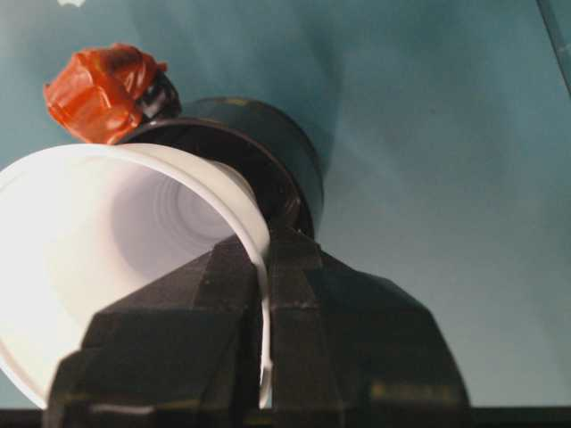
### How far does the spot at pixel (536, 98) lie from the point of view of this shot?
20.8cm

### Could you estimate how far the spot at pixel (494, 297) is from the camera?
23.9cm

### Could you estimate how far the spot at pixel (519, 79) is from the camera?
20.6cm

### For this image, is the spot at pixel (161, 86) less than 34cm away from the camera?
yes

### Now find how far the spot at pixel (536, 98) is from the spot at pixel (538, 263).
6.8cm

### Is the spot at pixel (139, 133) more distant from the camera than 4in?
yes

